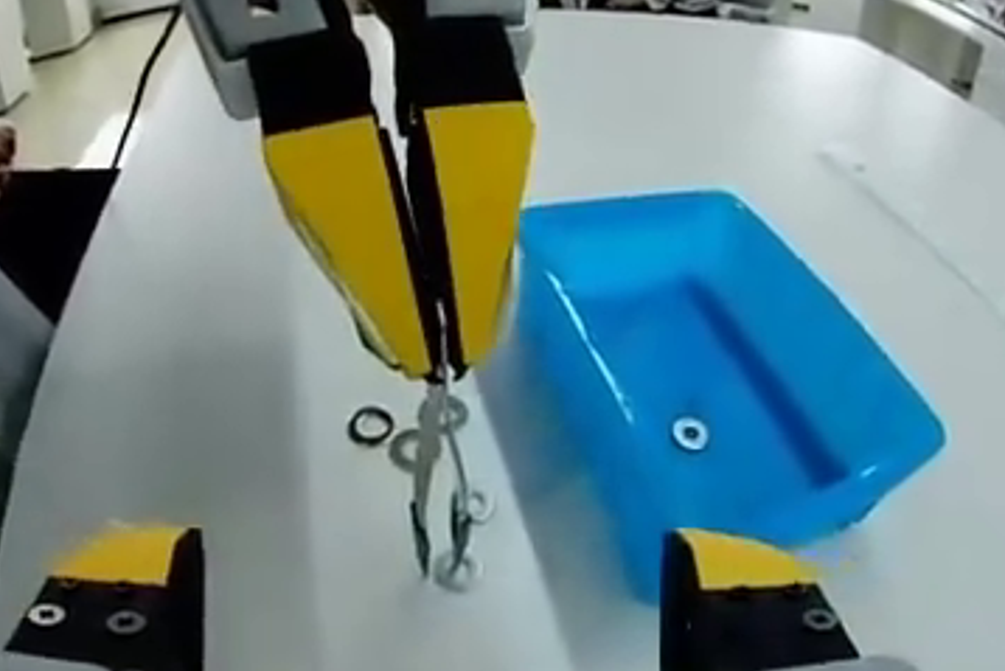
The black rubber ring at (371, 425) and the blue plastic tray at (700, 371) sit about fifteen centimetres from each other.
